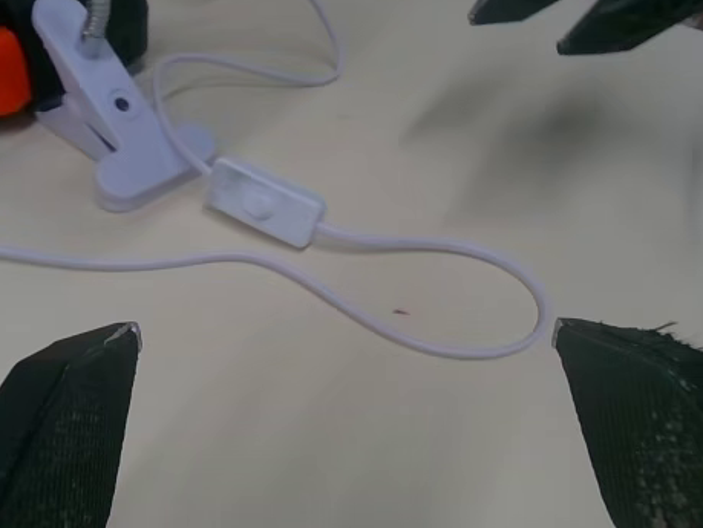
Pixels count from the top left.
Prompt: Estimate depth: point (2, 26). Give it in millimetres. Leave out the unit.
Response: 286

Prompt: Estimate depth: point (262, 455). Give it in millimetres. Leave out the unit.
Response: 208

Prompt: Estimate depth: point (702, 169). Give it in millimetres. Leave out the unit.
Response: 405

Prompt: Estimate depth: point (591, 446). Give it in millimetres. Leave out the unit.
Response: 96

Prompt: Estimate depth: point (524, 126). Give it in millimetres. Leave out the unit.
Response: 406

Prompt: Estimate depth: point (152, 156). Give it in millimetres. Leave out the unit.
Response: 293

